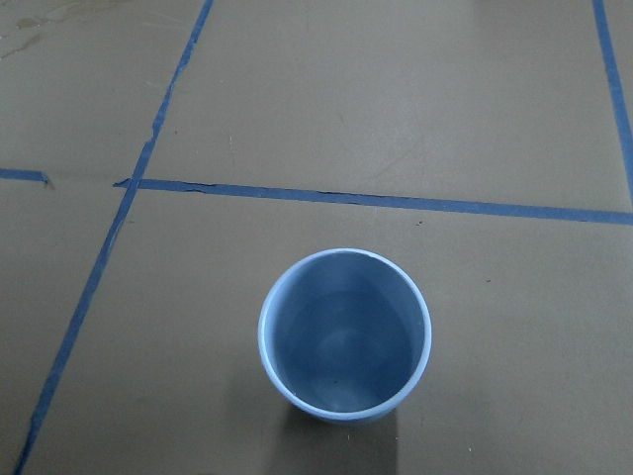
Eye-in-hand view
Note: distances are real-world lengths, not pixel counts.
(1) Report the point-to-point distance between pixel (525, 204) and pixel (430, 135).
Solution: 9.6 centimeters
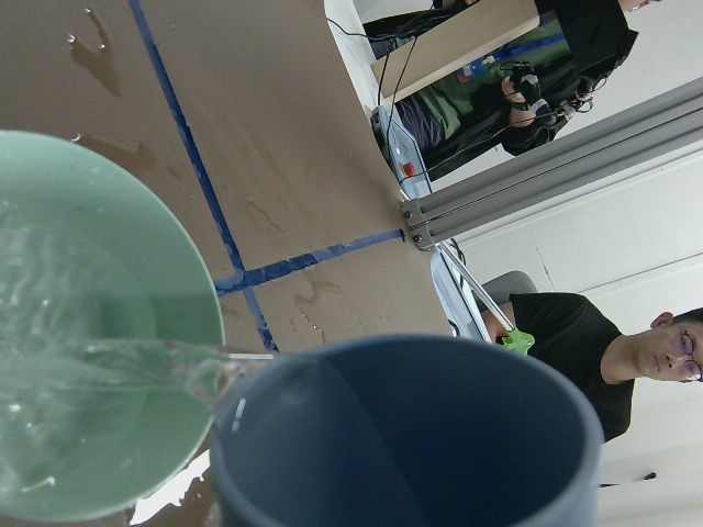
(2) Report the point-to-point distance between pixel (14, 376) and pixel (547, 309).
Solution: 150.6 centimeters
